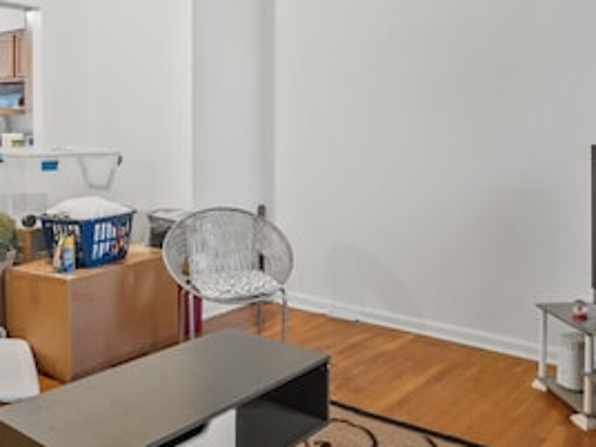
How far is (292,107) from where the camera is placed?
14.3 feet

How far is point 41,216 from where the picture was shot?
3396 millimetres

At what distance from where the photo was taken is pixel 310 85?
423 cm

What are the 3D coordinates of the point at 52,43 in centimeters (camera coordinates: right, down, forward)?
(-174, -127, 428)

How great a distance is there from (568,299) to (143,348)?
2.23m

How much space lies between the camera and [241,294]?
10.2 feet

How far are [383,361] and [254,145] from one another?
5.70 ft

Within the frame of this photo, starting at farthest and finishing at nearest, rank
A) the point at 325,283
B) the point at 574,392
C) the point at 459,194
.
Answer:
the point at 325,283, the point at 459,194, the point at 574,392

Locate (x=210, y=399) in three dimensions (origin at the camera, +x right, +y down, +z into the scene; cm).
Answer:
(-26, 50, 194)

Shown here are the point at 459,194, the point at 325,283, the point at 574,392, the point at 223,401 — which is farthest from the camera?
the point at 325,283

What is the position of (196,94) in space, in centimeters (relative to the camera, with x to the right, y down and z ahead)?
(-65, -84, 398)

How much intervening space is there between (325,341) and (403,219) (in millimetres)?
862

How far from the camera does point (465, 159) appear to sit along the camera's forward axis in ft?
11.9

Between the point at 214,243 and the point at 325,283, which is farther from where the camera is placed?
the point at 325,283

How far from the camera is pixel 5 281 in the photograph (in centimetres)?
331

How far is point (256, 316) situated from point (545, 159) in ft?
6.74

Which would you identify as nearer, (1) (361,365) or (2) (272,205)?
(1) (361,365)

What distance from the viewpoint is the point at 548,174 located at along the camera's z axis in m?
3.37

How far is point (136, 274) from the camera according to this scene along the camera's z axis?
342 centimetres

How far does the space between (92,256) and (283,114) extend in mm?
1743

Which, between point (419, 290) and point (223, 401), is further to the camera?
point (419, 290)

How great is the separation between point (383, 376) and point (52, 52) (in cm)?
306

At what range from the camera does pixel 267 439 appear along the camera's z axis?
2116 millimetres
